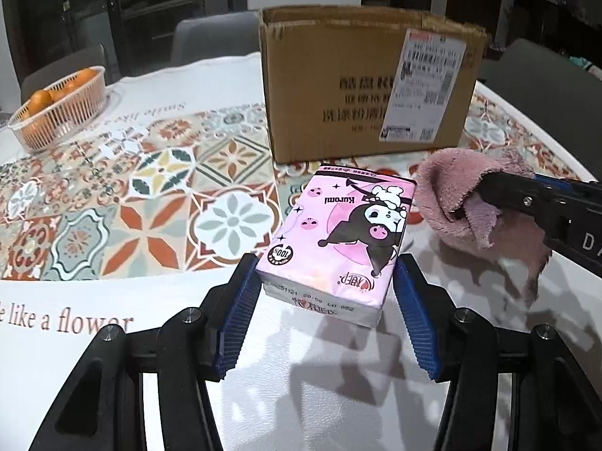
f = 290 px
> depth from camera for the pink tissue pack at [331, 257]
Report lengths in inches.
4.5 inches
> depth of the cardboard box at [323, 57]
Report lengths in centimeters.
23.9 centimeters
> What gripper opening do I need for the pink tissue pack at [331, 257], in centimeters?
5.2 centimeters
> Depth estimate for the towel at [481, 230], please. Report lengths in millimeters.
155 millimeters
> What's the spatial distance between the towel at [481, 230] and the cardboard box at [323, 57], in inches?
7.4 inches
